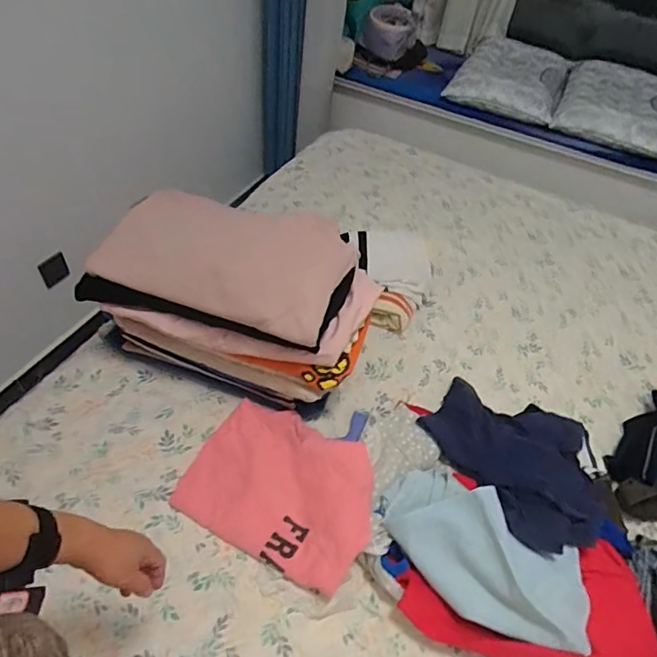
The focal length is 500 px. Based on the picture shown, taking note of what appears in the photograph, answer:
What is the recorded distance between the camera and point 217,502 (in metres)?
0.932

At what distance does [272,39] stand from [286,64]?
17.1 cm

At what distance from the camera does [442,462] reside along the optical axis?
99.1 cm

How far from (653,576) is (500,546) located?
0.968 feet

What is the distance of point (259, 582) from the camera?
850 mm

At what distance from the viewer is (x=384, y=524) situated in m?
0.894

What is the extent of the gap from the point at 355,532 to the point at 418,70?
194.6cm

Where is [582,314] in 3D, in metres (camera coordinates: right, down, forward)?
(0.701, -0.038, 1.374)

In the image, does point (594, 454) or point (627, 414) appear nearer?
point (594, 454)

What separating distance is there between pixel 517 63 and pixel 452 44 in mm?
336

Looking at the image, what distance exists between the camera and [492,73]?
6.251ft

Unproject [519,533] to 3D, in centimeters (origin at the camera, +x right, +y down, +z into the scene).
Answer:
(31.0, 33.4, 81.3)

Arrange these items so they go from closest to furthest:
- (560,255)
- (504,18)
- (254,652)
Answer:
1. (254,652)
2. (560,255)
3. (504,18)

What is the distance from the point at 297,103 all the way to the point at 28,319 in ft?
5.056

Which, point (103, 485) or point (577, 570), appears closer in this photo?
point (577, 570)

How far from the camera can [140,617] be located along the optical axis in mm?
810

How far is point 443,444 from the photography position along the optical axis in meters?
1.023

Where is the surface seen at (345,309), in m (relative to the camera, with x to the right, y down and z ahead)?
(0.033, -0.037, 0.969)

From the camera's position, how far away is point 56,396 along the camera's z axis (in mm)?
1080

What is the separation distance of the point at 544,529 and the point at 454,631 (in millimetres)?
217

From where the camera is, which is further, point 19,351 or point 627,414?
point 19,351

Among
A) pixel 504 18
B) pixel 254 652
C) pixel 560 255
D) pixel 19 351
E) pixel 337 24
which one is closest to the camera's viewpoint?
pixel 254 652

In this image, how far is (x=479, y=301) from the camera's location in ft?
4.424
